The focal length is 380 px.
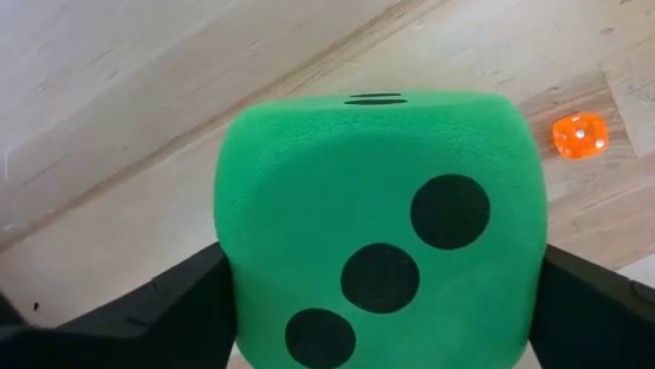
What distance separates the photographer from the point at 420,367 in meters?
0.09

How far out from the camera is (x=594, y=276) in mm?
75

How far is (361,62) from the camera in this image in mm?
147

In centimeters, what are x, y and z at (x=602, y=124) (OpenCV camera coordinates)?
(10.2, -2.2, 13.5)

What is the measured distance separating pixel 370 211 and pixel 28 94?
16.1 cm

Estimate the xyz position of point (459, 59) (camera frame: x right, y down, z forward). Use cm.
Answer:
(5.1, -4.8, 14.4)

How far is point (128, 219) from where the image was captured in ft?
0.57

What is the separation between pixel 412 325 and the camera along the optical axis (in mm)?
87

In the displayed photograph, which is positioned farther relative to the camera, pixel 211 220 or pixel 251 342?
pixel 211 220

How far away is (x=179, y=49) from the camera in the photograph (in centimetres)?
15.2

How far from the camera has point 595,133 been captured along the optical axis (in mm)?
135

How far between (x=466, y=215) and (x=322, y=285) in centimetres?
3.5

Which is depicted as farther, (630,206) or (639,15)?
(630,206)

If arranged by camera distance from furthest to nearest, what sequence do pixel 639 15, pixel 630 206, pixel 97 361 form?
pixel 630 206 → pixel 639 15 → pixel 97 361

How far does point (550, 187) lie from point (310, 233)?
0.12 meters

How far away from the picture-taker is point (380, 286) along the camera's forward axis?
0.09 m

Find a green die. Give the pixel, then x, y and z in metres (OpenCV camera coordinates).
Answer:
(380, 241), at (0.012, 0.012, 0.083)

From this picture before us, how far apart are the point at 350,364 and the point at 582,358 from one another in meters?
0.05
